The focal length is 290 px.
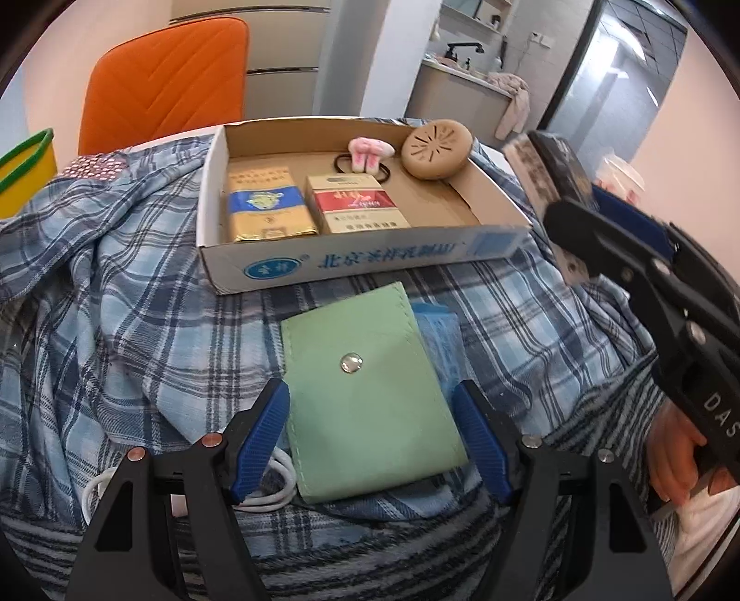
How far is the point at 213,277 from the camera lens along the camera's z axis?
13.6 centimetres

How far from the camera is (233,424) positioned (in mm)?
80

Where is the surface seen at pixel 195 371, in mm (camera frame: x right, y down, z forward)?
(-88, 33, 124)

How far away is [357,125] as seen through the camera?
25.8cm

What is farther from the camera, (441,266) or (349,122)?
(349,122)

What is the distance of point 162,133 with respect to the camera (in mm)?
304

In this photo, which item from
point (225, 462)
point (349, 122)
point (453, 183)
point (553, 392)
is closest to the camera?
point (225, 462)

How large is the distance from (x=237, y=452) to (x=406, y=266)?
0.509 feet

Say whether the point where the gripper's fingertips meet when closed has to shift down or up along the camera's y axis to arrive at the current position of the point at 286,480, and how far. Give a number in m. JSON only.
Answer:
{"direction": "down", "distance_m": 0.037}

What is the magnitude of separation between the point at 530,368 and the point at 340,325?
0.415 feet

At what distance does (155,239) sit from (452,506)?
0.810 feet

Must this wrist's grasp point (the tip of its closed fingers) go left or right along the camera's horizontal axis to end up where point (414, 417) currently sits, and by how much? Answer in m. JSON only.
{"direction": "right", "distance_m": 0.018}

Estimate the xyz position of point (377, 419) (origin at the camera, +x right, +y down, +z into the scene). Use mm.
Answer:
(4, 44, 107)

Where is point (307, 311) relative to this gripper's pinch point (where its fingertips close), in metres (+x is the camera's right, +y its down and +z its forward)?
(-0.035, -0.033, 0.031)

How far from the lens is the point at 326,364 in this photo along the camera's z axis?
0.128 m

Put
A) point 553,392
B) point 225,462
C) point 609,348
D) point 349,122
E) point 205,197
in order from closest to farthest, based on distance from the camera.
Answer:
point 225,462, point 205,197, point 553,392, point 609,348, point 349,122

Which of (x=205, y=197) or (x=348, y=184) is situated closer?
(x=205, y=197)

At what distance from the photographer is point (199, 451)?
64mm

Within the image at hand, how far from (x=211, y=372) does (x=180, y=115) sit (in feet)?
1.403

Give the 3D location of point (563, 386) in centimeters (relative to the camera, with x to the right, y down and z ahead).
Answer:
(14.3, 5.7, 16.7)

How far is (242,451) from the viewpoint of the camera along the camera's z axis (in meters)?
0.069

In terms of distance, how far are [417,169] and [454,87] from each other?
1.278m

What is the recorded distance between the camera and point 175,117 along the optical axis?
291 millimetres

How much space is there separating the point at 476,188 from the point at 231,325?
0.248 metres

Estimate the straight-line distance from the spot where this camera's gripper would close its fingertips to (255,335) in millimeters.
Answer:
65

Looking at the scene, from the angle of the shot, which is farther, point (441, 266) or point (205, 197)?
point (441, 266)

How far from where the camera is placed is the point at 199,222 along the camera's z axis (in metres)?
0.126
